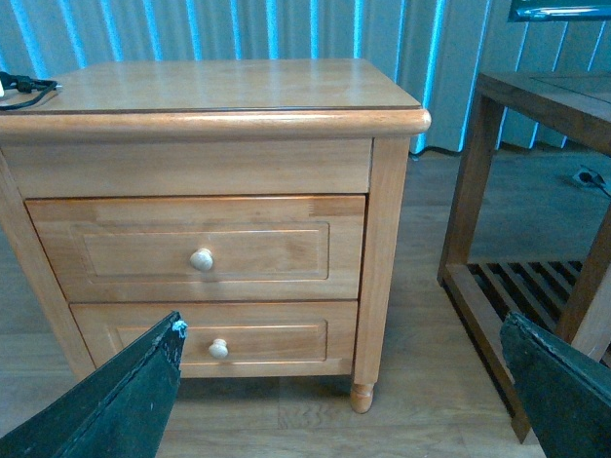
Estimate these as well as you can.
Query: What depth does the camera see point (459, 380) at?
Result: about 685 millimeters
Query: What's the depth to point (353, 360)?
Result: about 559 millimeters
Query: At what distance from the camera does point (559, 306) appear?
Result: about 750 millimeters
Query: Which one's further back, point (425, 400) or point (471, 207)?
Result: point (471, 207)
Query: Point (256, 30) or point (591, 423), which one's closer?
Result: point (591, 423)
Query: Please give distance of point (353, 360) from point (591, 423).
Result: about 514 millimeters
